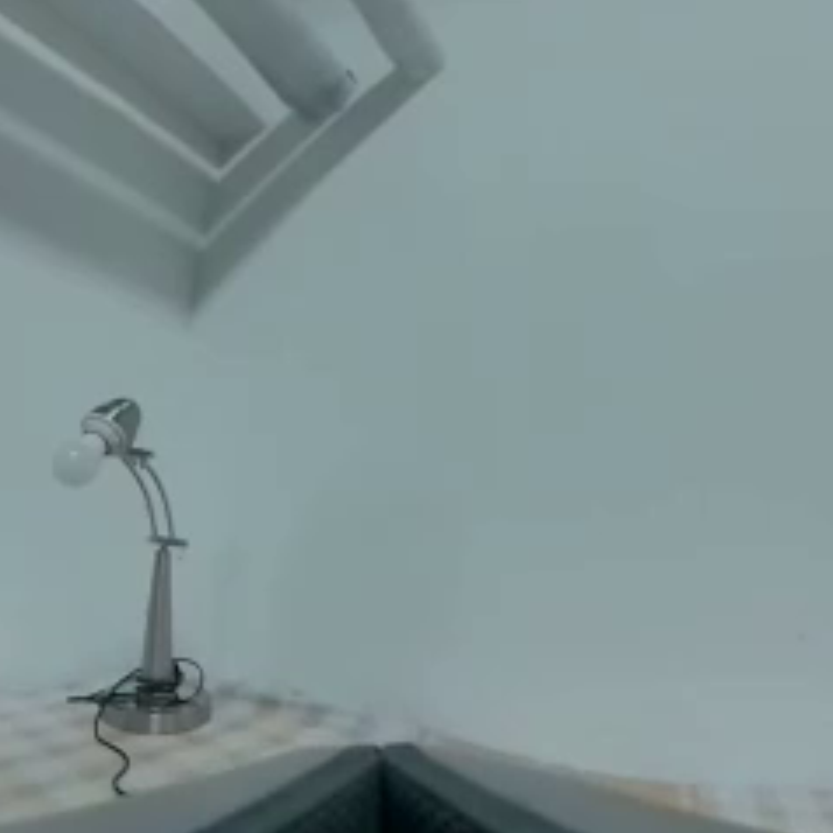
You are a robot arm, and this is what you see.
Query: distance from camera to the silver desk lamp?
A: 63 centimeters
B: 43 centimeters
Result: A
